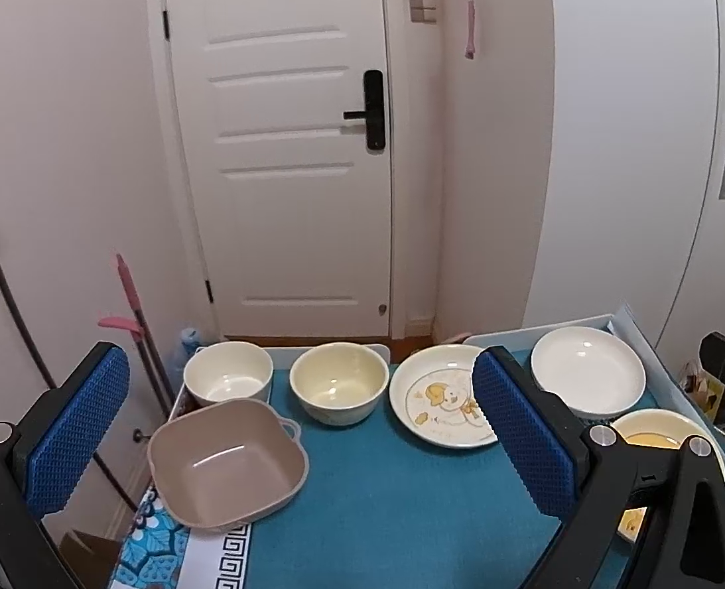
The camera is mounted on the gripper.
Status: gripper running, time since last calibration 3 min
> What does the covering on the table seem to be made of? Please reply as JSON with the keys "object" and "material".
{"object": "table covering", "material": "fabric"}
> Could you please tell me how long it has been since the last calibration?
It has been 3 minutes since the last calibration.
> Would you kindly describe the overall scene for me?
Several pieces of tableware are arranged around the edges of a table with a blue covering, leaving the middle clear. Black gripper parts with blue textured pads reach in from both sides. Behind the table are pale walls and a closed white door with a black handle.
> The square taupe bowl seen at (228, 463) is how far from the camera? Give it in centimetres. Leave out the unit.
37.6
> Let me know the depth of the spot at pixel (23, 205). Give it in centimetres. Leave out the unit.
51.8
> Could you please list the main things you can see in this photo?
Bowls, plates, a covered table, gripper fingers, a door
